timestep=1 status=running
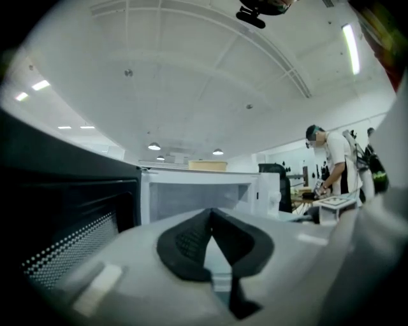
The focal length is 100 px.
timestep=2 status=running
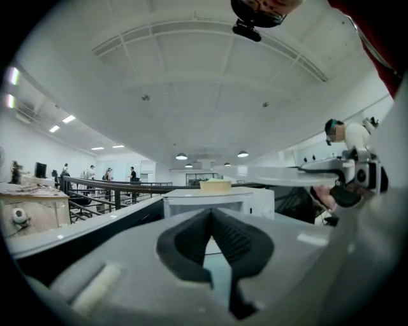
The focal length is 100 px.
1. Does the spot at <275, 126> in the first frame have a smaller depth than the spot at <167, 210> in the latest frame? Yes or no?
no
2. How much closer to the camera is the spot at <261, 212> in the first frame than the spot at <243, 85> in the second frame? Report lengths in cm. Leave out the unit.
189
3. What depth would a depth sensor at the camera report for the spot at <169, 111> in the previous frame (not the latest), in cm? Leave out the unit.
315
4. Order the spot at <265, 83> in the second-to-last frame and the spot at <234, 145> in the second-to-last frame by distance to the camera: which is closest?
spot at <265, 83> in the second-to-last frame
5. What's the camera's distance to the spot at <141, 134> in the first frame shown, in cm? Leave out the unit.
408
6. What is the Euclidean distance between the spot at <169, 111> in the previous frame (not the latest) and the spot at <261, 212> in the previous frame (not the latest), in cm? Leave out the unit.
383
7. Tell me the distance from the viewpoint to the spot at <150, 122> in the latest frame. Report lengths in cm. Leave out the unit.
322
